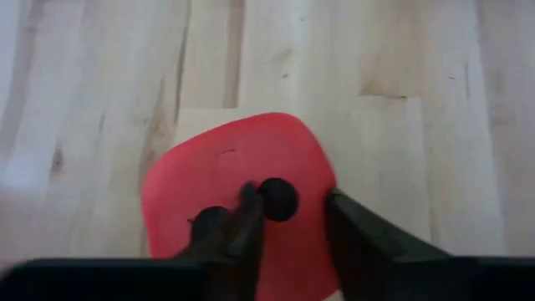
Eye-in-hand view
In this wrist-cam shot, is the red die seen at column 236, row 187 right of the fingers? no
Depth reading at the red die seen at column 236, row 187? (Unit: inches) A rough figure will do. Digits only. 4
